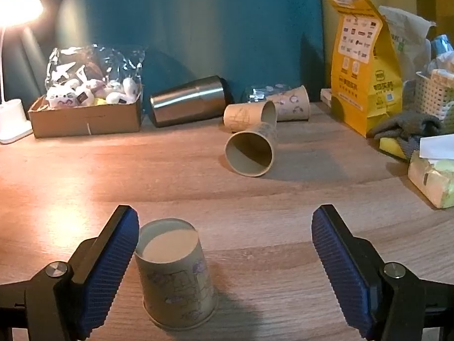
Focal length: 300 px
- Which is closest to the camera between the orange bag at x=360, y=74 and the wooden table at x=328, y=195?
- the wooden table
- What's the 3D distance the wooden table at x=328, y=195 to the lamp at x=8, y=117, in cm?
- approximately 69.3 cm
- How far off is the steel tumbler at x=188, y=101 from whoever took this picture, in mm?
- approximately 623 mm
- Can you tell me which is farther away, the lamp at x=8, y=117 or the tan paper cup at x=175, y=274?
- the lamp
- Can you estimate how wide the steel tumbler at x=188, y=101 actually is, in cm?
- approximately 8.1 cm
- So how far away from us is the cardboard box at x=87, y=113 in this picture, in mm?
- approximately 586 mm
